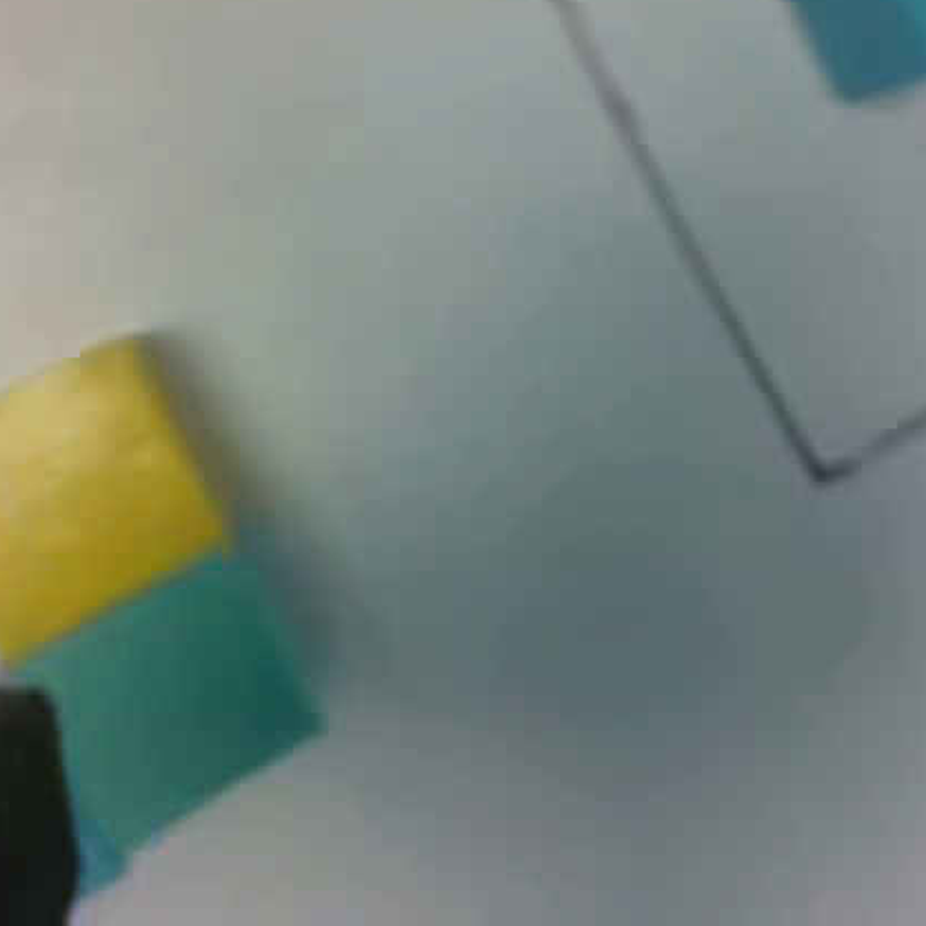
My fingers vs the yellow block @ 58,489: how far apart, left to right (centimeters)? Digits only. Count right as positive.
-8.0

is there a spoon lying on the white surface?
no, there's no spoon

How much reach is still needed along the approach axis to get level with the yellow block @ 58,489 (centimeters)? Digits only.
10.7

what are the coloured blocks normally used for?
stacking and building things

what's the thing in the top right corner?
it's a blue block, only partly in view.

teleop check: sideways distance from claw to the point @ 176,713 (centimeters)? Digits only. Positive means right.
-5.9

